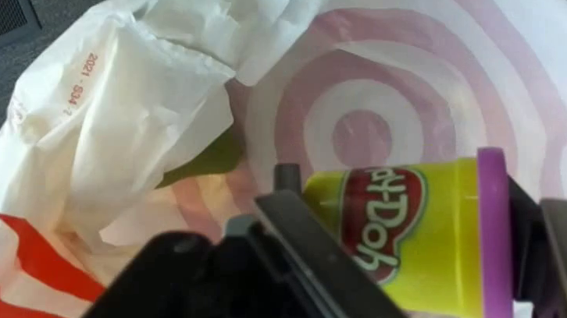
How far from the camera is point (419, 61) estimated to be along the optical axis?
38.0 centimetres

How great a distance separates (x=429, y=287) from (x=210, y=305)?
57 millimetres

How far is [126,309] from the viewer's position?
3.70 inches

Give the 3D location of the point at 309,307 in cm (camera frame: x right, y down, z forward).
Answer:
(0.4, 2.4, 9.6)

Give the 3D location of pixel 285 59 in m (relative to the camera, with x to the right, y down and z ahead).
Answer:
(0.001, -0.070, 0.400)

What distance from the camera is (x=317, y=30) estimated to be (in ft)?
1.276

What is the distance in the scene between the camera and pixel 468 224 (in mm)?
138

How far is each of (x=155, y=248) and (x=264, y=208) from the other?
2.6 centimetres

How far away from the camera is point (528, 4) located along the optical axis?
330mm

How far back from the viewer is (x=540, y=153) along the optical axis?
37.0cm

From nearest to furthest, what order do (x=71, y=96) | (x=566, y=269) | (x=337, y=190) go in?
(x=566, y=269) → (x=337, y=190) → (x=71, y=96)

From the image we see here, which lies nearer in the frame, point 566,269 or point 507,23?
point 566,269

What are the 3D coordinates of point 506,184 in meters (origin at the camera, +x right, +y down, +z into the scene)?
(0.054, 0.006, 0.140)

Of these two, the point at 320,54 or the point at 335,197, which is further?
the point at 320,54

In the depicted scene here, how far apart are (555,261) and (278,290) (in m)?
0.059

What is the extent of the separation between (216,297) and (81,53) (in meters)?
0.253

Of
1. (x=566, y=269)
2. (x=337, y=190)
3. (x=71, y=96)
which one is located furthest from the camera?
(x=71, y=96)

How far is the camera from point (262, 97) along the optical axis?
0.410 meters

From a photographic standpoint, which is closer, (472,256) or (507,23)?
(472,256)

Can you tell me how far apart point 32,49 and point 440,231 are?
137.3 centimetres

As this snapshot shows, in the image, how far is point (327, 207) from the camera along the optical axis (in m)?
0.150

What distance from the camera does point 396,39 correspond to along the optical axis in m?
0.380
